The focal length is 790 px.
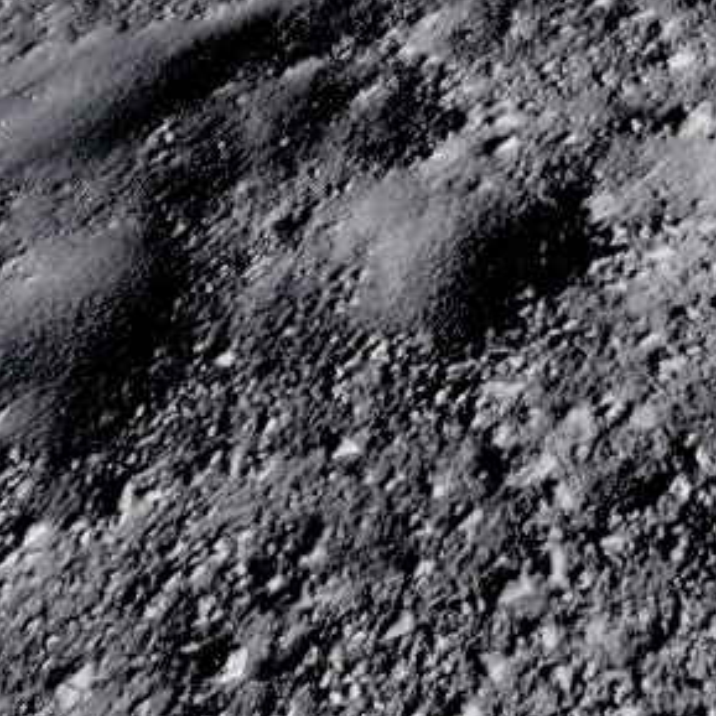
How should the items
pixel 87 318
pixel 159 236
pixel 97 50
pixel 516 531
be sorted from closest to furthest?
1. pixel 516 531
2. pixel 87 318
3. pixel 159 236
4. pixel 97 50

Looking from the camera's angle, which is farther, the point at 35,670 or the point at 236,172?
the point at 236,172

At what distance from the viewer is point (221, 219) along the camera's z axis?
2.80 metres

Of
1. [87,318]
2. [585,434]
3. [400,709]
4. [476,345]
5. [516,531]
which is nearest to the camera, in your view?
[400,709]

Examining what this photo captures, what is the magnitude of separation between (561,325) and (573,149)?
0.80 m

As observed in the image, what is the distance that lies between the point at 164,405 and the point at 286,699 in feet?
3.13

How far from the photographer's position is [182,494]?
1.93 m

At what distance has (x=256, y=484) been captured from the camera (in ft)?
6.33

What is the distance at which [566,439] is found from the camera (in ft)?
6.29

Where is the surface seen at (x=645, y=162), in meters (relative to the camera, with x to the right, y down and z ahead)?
(0.82, -0.54, 2.65)

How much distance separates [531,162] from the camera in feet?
8.99

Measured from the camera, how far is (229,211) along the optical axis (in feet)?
9.25

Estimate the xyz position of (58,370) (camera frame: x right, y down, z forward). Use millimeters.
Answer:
(-923, 41, 2349)

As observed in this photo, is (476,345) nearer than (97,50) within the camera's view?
Yes

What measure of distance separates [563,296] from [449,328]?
30 centimetres

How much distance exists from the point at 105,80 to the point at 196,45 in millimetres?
446

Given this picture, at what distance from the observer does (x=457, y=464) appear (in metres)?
1.90

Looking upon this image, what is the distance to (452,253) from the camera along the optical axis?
2.47m

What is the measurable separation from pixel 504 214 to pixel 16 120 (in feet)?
7.71

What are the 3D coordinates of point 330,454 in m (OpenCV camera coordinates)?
(-0.07, 0.25, 1.97)

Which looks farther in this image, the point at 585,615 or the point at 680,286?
the point at 680,286

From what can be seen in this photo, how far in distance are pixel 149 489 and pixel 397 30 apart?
7.79ft

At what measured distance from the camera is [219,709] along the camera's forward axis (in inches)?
59.3
